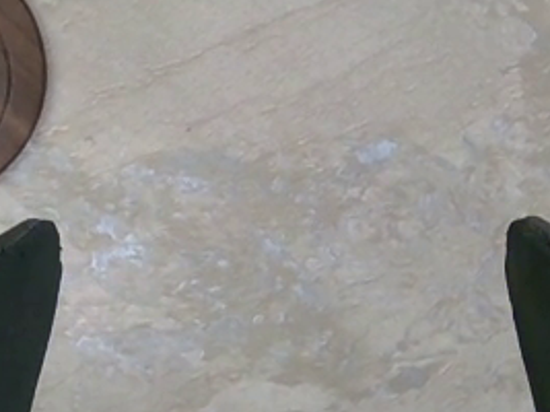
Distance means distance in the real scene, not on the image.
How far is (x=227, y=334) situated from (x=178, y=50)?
0.109 m

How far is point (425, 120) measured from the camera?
0.304 metres

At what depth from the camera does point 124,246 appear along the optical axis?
291 mm

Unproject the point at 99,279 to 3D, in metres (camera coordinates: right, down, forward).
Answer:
(-0.062, 0.026, 0.292)

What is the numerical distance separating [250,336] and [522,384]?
0.125m

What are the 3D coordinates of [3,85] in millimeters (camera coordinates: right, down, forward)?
(-87, -39, 259)

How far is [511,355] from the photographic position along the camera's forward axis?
0.346 metres

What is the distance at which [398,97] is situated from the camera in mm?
299

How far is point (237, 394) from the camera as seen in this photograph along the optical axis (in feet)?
1.048

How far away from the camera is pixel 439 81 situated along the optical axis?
301mm

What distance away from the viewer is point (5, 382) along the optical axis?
12.4 cm

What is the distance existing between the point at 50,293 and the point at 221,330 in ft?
0.548

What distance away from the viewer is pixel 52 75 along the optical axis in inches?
10.50

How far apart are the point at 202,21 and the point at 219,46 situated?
0.40 inches

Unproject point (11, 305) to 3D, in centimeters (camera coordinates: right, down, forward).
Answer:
(-4.1, 1.5, 12.6)

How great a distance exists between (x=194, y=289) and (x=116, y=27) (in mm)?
99

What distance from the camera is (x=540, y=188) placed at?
1.068 feet
